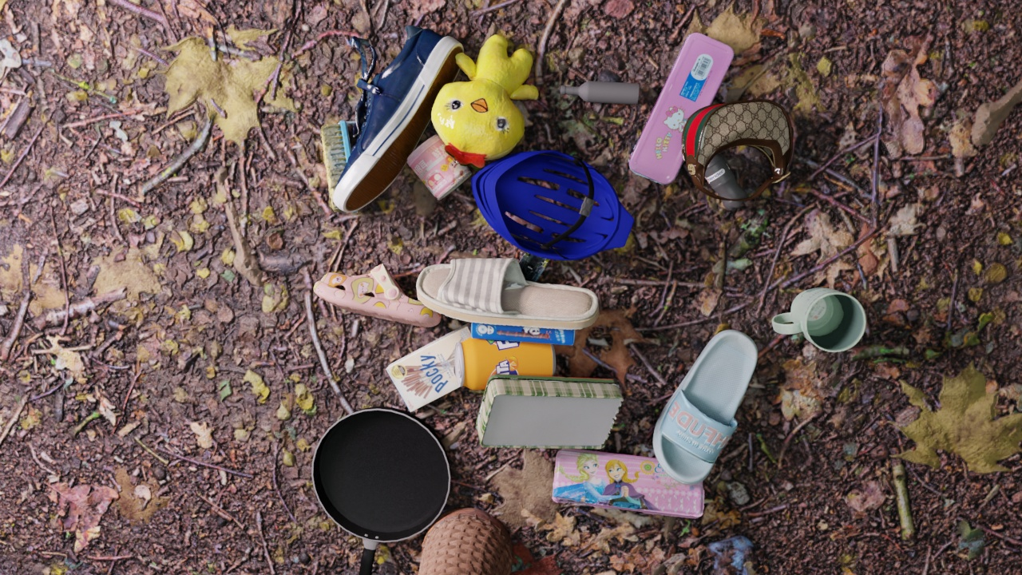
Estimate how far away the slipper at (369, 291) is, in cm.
111.9
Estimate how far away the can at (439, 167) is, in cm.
108.3
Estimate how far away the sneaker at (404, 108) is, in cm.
105.0
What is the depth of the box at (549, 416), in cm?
108.9
